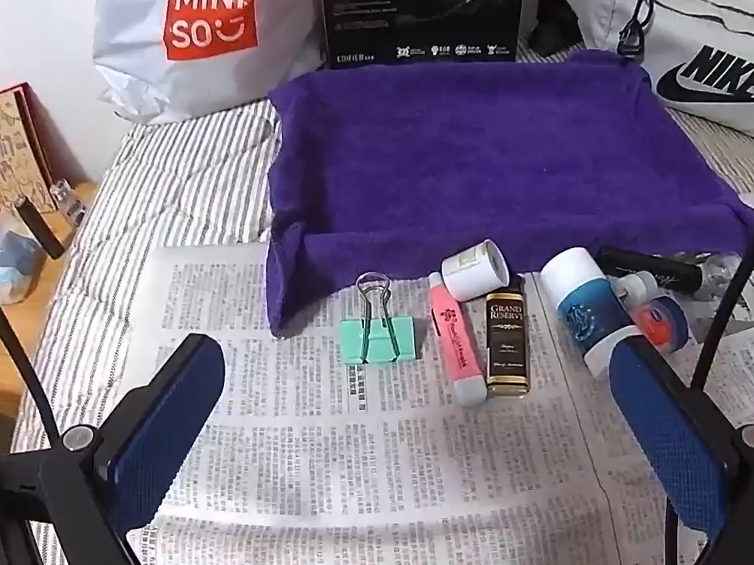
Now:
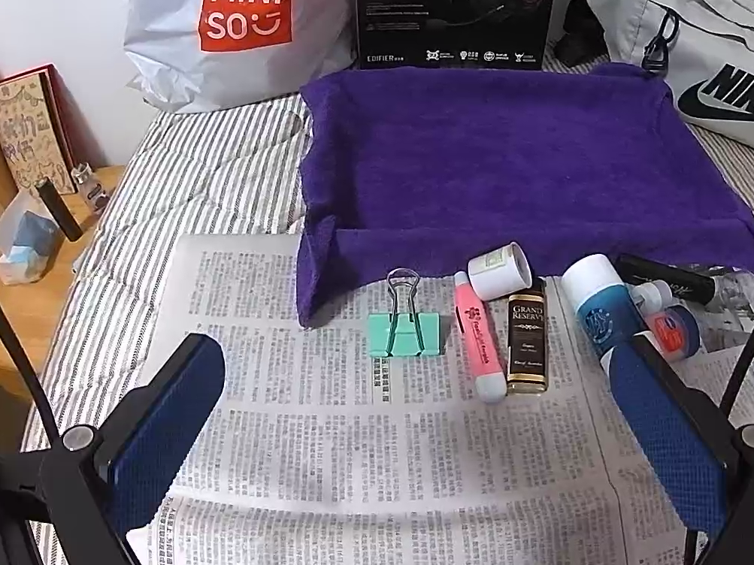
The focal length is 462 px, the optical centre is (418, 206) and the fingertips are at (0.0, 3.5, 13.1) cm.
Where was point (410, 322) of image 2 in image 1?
[383, 327]
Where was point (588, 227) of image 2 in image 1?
[568, 220]
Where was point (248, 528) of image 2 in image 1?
[228, 544]
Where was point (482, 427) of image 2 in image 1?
[462, 433]
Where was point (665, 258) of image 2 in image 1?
[649, 248]
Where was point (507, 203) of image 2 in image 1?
[482, 199]
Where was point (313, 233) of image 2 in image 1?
[280, 240]
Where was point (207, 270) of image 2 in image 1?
[179, 283]
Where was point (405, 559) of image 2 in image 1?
out of view
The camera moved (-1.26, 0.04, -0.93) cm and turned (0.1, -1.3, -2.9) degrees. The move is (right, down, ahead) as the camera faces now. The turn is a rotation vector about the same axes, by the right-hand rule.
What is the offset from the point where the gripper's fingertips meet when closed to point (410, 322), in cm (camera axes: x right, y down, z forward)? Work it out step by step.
Match in image 1: (383, 327)
Lens distortion: small
Corrected for the turn = (383, 327) rotated by (-0.1, 1.3, 2.9) degrees = (387, 326)
Disparity in x = 387 - 410 = -23 px
Pixels from centre = 387 - 418 = -31 px
Depth = (focal length * move right - pixels from centre * move ahead) / disparity = (462 * (-1.26) - (-31) * (-0.93)) / (-23) = (-582.12 - 28.83) / (-23) = -610.95 / (-23) = 26.6 cm
Right of the camera = (x - centre x) * depth / focal length = (410 - 418) * 26.6 / 462 = -0.5 cm
Down from the camera = (y - centre y) * depth / focal length = (322 - 206) * 26.6 / 462 = 6.7 cm
Offset = (right, down, depth) - fingertips = (-0.5, 6.7, 26.6) - (0.0, 3.5, 13.1) = (-0.5, 3.2, 13.5) cm
Would closing now pinch that exact spot? no
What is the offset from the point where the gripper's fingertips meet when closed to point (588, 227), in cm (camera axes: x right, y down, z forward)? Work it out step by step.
Match in image 1: (568, 220)
Lens distortion: too large to triangulate
Depth ≈ 28.9 cm
Right of the camera ≈ 11.2 cm
Down from the camera ≈ 1.3 cm
Offset = (right, down, depth) - fingertips = (11.2, 1.3, 28.9) - (0.0, 3.5, 13.1) = (11.2, -2.2, 15.8) cm
Would closing now pinch that exact spot? no
